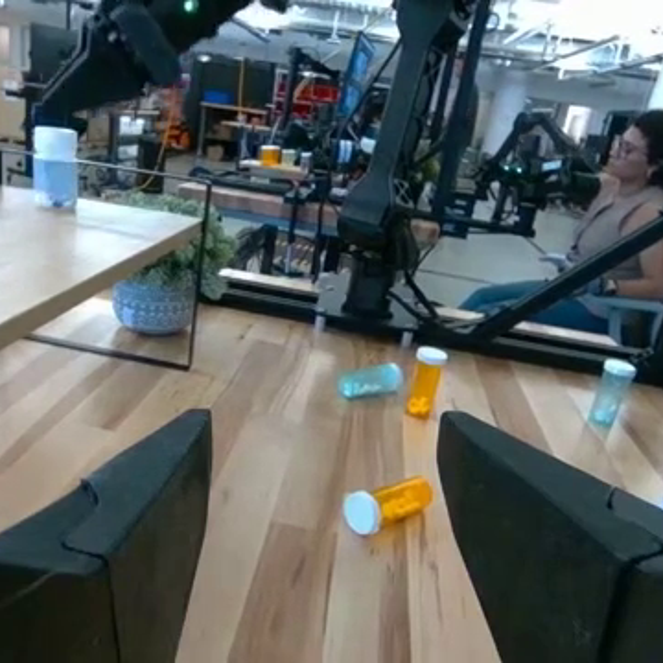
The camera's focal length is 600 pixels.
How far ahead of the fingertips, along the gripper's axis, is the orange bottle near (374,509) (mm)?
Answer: approx. 223 mm
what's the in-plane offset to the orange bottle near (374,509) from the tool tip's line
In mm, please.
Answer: right 48 mm, down 177 mm
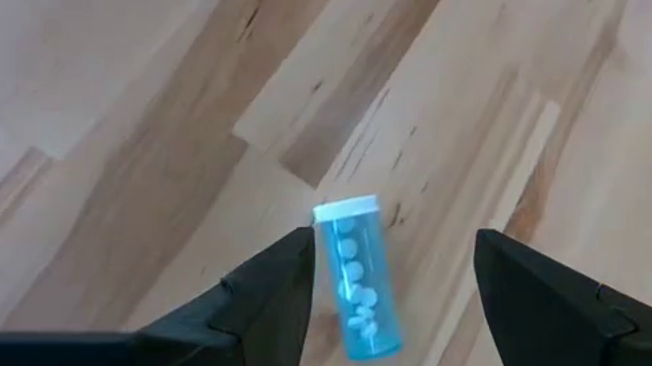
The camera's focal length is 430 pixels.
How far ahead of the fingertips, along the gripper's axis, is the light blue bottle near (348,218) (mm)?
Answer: approx. 69 mm
